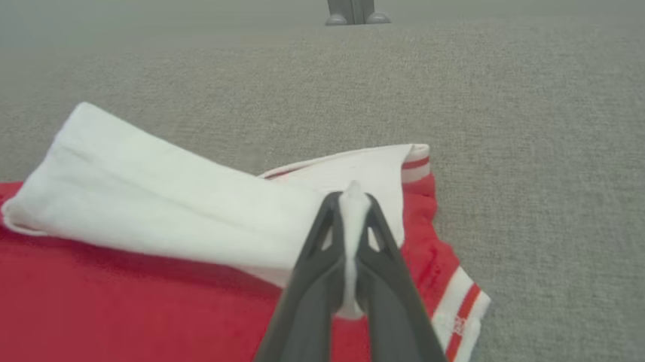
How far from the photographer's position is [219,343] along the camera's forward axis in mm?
139

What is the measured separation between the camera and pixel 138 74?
0.304m

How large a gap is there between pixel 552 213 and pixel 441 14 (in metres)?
0.498

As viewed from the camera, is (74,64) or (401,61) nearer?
(401,61)

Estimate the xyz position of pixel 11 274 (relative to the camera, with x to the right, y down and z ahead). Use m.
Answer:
(-0.145, 0.044, 0.174)

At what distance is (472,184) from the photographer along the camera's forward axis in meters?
0.169

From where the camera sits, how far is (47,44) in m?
0.824

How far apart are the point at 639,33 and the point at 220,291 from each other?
0.306 m

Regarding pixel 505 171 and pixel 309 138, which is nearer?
pixel 505 171

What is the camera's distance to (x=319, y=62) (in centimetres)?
26.8

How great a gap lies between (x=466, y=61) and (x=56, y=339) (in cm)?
26.4

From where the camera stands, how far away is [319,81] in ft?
0.813

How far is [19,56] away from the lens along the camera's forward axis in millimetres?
395

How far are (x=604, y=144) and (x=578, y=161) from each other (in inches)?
0.75

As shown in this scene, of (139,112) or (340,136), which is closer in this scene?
(340,136)

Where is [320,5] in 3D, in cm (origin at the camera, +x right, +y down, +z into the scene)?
(-0.3, -28.9, 60.2)

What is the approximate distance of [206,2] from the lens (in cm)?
64.8

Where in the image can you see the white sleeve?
(172, 203)
